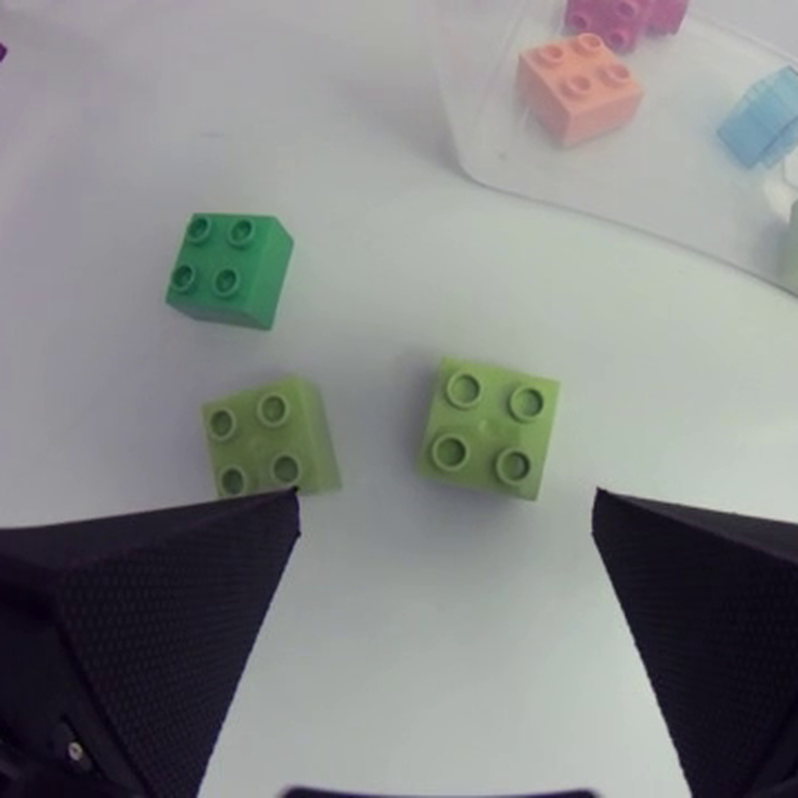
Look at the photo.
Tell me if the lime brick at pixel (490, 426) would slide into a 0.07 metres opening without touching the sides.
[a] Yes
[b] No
[a]

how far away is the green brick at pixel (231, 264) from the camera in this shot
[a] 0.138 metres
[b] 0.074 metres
[a]

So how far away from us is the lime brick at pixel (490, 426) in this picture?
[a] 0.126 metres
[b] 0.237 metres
[a]

